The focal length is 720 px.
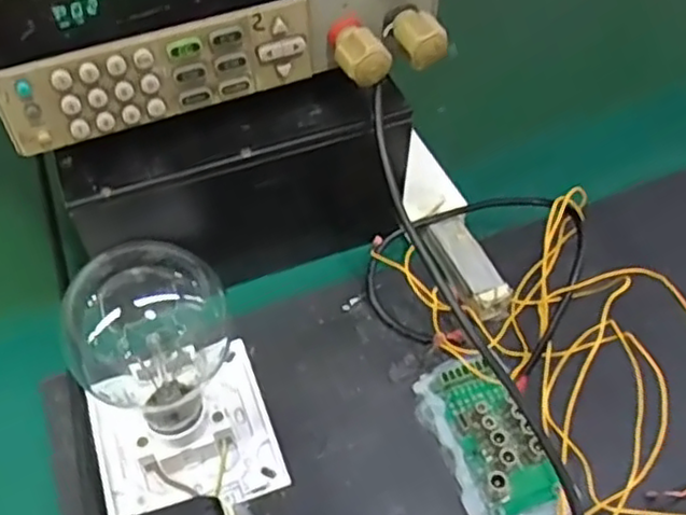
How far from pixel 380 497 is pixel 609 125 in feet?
2.272

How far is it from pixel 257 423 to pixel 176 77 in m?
0.179

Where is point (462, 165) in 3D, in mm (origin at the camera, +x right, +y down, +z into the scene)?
(183, -142, 1115)

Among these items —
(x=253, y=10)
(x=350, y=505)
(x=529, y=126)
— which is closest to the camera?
(x=253, y=10)

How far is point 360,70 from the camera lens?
33.1 centimetres

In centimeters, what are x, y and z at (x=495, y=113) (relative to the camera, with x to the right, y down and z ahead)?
(22.1, -20.9, 105.4)

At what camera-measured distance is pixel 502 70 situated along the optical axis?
3.342ft

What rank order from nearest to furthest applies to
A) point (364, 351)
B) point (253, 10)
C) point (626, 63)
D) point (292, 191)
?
point (253, 10) → point (364, 351) → point (292, 191) → point (626, 63)

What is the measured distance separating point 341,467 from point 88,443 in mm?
130

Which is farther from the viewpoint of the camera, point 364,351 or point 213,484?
point 364,351

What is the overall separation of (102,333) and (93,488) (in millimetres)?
124

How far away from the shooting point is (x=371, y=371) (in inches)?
15.67

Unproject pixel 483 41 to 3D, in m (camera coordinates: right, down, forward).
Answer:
(0.197, -0.306, 1.024)

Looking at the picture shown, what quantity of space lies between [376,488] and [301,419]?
0.052 m

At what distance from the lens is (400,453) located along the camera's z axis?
371 mm

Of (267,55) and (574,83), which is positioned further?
(574,83)

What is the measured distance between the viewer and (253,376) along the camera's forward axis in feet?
1.285

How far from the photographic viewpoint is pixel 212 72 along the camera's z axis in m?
0.331

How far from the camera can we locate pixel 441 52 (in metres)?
0.339

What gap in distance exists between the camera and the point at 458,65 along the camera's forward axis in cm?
106.1

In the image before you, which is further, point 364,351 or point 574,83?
point 574,83

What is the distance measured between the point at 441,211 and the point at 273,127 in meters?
0.125

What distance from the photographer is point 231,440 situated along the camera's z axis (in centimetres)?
36.7
